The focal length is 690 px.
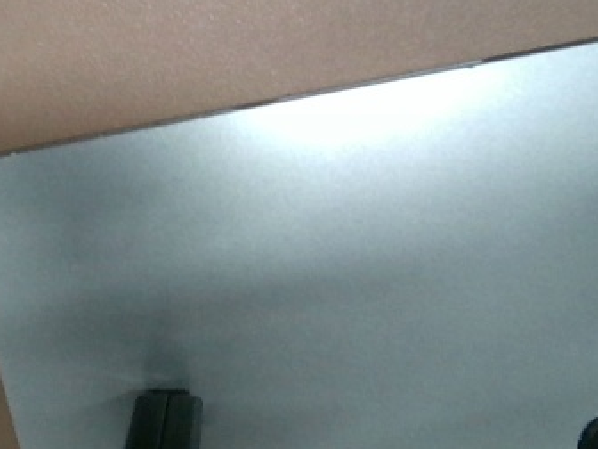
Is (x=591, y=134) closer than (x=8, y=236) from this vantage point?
No

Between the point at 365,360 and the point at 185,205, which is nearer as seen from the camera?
the point at 185,205

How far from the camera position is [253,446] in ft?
0.580

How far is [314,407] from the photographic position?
178 millimetres

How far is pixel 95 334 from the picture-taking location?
15.9 cm

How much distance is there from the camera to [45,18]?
14.5 cm

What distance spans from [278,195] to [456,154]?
44 millimetres

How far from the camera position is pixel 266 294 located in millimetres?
167

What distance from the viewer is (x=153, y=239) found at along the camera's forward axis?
15.7cm

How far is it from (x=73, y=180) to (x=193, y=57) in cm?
3.9

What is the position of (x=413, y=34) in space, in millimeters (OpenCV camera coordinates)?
(27, -46, 168)

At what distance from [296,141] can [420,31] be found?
1.65 inches

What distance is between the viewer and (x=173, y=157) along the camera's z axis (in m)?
0.153

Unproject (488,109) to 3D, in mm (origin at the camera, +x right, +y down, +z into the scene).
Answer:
(45, -28, 170)

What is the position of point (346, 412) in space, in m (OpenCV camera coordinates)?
(0.011, 0.047, 0.181)

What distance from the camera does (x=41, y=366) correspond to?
6.18 inches

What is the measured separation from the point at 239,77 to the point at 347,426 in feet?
0.302

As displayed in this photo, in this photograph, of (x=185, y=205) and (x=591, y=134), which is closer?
(x=185, y=205)

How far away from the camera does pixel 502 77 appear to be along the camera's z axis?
169 millimetres

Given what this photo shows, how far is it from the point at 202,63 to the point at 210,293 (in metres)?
0.054
